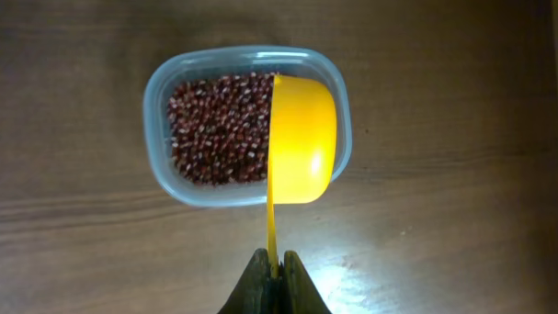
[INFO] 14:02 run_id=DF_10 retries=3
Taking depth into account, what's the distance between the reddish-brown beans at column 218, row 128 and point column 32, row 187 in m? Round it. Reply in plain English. A straight line from the reddish-brown beans at column 218, row 128 to point column 32, row 187 would be 0.17 metres long.
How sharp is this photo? It is rather soft and blurry, with little fine detail.
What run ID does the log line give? DF_10
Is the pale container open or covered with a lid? It is open, with its contents visible from above.
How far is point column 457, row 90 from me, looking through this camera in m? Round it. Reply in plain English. In camera coordinates, point column 457, row 90 has a depth of 0.37 metres.
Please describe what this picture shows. A black gripper holds a yellow scoop-like tool over a pale container of small reddish-brown beans on a brown wooden surface.
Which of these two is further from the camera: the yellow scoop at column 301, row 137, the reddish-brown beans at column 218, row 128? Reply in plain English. Ranking the yellow scoop at column 301, row 137 and the reddish-brown beans at column 218, row 128 by depth, the farther comes out as the reddish-brown beans.
